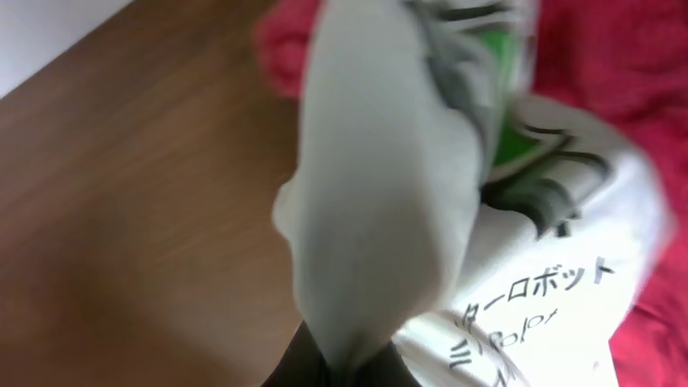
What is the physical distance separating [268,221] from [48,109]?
284 mm

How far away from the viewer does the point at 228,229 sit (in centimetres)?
33.7

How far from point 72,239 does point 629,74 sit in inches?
20.84

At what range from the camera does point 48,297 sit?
1.319 feet

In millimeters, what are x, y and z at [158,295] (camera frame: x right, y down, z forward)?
(-191, 108, 364)

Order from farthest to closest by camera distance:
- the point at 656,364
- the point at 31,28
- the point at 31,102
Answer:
the point at 31,102 → the point at 31,28 → the point at 656,364

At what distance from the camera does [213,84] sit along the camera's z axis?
328 mm

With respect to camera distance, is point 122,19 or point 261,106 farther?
point 122,19

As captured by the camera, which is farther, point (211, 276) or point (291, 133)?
point (211, 276)

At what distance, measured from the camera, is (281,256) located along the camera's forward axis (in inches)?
12.82

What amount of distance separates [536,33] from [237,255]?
0.309 metres

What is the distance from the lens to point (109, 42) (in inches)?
13.87

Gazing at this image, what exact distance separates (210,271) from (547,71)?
0.336m

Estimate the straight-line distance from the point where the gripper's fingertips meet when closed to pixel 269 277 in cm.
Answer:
25.0

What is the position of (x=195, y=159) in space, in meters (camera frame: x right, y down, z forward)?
(-0.142, -0.032, 0.340)

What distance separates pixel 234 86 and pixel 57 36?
7.68 inches

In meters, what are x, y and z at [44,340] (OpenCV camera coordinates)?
(-0.351, 0.175, 0.409)

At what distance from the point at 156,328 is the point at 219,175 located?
0.598 feet

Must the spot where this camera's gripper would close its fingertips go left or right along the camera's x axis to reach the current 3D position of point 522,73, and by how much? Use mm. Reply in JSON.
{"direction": "right", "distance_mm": 129}

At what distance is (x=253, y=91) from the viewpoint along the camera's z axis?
319 mm

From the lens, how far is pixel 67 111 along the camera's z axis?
373 millimetres

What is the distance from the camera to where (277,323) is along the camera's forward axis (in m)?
0.332

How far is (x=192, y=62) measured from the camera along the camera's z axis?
13.07 inches

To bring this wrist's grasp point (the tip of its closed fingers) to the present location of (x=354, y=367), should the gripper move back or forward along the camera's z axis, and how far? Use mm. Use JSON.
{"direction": "back", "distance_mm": 28}

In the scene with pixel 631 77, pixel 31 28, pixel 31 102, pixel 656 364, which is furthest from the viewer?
pixel 31 102

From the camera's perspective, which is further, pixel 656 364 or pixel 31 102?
pixel 31 102

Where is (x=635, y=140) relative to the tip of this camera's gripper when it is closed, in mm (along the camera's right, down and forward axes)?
(194, -69, 132)
